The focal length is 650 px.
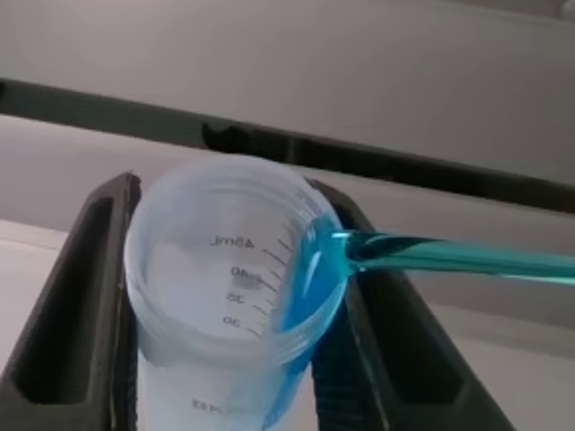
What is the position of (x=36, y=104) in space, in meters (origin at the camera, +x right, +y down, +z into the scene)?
(-0.653, -0.293, 1.606)

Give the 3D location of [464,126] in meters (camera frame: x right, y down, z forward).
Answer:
(0.405, -0.210, 1.646)

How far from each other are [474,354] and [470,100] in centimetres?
89.9

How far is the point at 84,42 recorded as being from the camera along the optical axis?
1.569m

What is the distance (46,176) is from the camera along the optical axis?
3.669 ft

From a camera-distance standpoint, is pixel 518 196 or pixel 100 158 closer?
pixel 100 158

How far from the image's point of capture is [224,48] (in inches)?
63.14

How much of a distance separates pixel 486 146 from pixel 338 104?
1.164ft

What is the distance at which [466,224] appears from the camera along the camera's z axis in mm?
1148

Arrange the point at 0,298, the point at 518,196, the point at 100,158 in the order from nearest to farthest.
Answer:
the point at 0,298 < the point at 100,158 < the point at 518,196

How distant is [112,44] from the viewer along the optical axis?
1577 millimetres

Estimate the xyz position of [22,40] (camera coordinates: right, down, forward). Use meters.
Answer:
(-0.668, -0.447, 1.550)

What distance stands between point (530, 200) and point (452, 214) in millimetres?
656

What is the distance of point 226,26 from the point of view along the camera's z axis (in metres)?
1.613

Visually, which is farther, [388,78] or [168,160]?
[388,78]

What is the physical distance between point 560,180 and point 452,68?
1.171ft

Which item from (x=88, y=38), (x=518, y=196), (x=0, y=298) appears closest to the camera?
(x=0, y=298)

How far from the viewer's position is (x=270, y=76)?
5.267 ft

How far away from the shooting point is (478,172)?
1.672 metres

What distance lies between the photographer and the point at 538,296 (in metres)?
1.162

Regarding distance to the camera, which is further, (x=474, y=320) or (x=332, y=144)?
(x=332, y=144)

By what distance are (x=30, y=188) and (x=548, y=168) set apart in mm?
1174

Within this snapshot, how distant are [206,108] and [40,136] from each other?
1.767 feet
